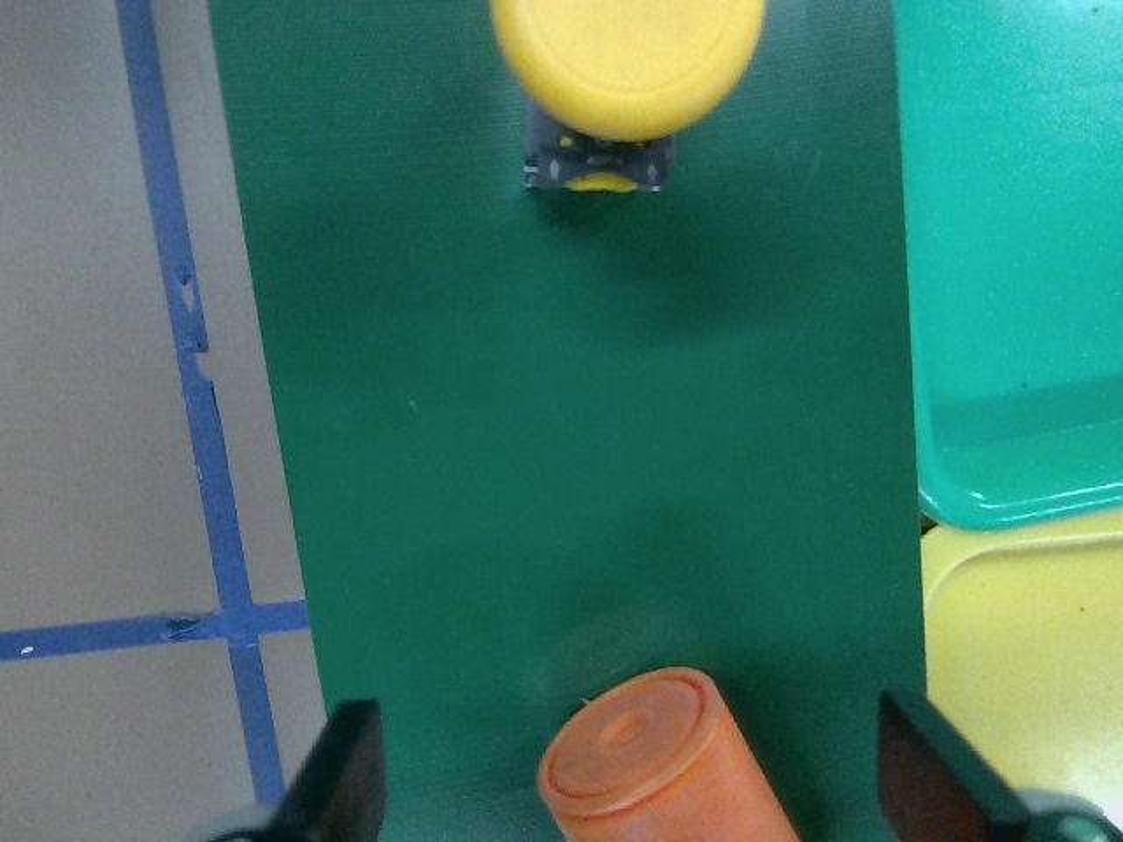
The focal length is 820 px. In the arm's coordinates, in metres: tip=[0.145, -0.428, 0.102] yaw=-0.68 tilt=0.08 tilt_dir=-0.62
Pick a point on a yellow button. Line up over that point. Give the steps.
Yellow button: at (622, 69)
Where the gripper would land: (602, 645)
Offset right in the image ~ -0.003 m
Offset up in the image ~ 0.115 m
Image right, in the arm's axes = (cos(yaw), sin(yaw)) = (cos(-0.68), sin(-0.68)) = (0.778, -0.629)
Image up, in the arm's axes = (-sin(yaw), cos(yaw)) = (0.629, 0.778)
Move = offset right * image right + offset up * image up = -0.003 * (0.778, -0.629) + 0.115 * (0.629, 0.778) = (0.070, 0.091) m
Target = tip + move = (0.145, -0.428) + (0.070, 0.091) = (0.215, -0.337) m
Length of the move = sqrt(0.070**2 + 0.091**2) = 0.115 m
Lined up already (within 0.02 m)? 0.115 >= 0.02, so no
